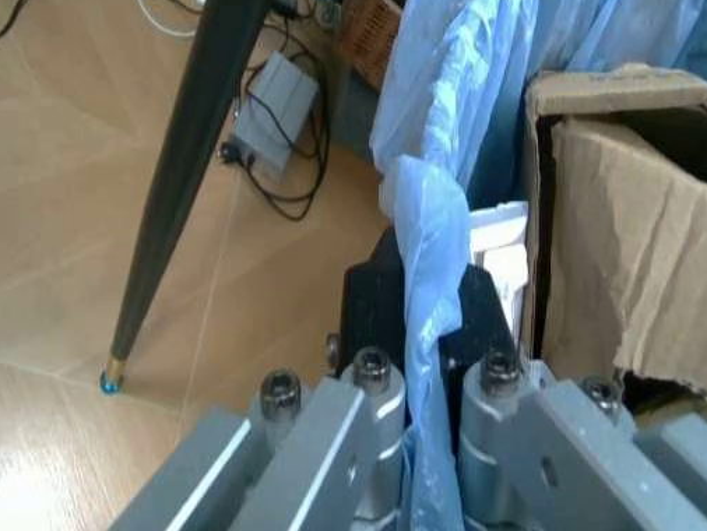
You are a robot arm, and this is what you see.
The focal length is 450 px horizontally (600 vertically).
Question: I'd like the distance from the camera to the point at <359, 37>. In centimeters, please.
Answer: 106.5 centimeters

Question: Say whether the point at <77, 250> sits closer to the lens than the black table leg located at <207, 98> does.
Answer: No

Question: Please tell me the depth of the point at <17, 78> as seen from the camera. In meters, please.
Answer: 0.900 meters

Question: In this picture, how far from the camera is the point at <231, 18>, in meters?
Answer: 0.360 meters

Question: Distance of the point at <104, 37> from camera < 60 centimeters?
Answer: No

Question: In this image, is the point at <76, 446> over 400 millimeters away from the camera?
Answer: Yes

